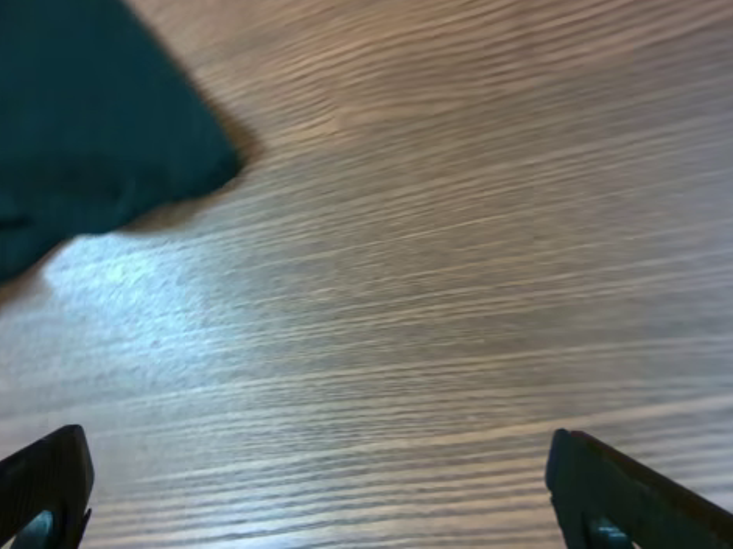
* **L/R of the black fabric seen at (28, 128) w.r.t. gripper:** left
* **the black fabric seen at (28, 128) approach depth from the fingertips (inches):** 7
